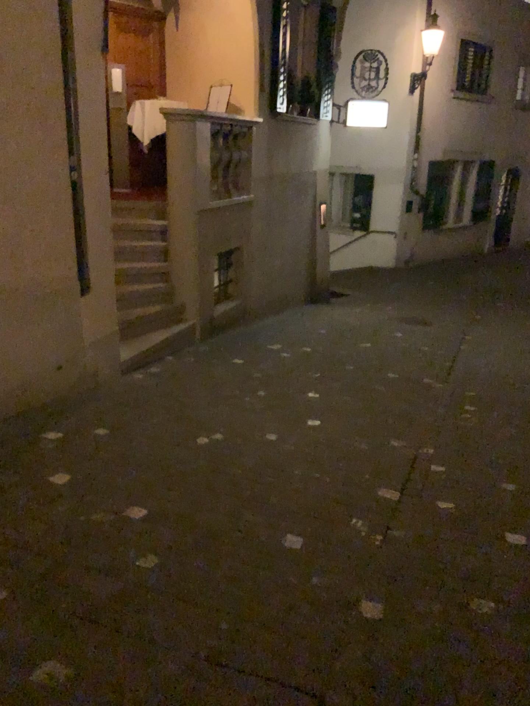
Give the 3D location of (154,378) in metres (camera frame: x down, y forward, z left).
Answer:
(0.27, 4.80, 0.89)

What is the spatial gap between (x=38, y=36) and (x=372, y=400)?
347cm

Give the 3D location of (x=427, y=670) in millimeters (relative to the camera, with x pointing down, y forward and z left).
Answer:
(1074, 1942, -541)

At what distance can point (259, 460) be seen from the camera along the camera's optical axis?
11.5ft

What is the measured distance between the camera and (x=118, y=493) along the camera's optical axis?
2.89 m

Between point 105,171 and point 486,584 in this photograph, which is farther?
point 105,171

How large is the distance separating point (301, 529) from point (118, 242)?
2.89 meters

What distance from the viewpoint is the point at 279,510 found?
2.92 metres

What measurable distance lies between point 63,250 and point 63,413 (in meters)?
1.08

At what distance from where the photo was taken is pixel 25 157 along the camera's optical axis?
11.5 feet

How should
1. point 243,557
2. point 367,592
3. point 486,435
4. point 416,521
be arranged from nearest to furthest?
point 367,592 < point 243,557 < point 416,521 < point 486,435

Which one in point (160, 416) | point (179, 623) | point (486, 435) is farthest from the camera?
point (486, 435)

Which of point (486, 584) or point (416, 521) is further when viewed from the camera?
point (416, 521)

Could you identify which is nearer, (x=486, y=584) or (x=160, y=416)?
(x=486, y=584)

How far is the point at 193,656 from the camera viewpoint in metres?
1.91

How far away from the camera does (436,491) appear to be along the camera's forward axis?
330 centimetres

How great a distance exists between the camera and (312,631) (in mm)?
2094

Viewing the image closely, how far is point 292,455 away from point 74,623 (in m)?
1.85

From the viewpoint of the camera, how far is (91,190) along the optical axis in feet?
13.6

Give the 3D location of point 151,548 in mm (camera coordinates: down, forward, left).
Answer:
(853, 2463, 469)

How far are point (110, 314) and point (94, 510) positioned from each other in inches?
86.3

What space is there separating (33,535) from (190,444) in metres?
1.28

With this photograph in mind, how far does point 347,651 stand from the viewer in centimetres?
202
